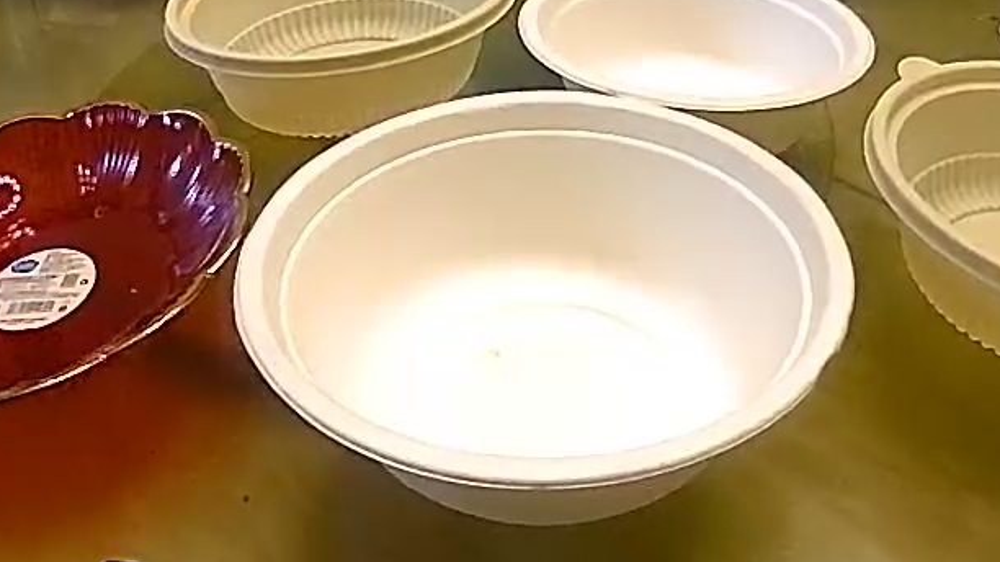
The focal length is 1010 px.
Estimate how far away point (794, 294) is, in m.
0.271
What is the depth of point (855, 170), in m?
0.439
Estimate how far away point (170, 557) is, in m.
0.270
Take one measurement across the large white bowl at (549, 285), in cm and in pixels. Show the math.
Real size: about 15.5 cm
Opposite edges: (236, 308), (852, 308)
Size in the image = 852 - 236 = 616 px
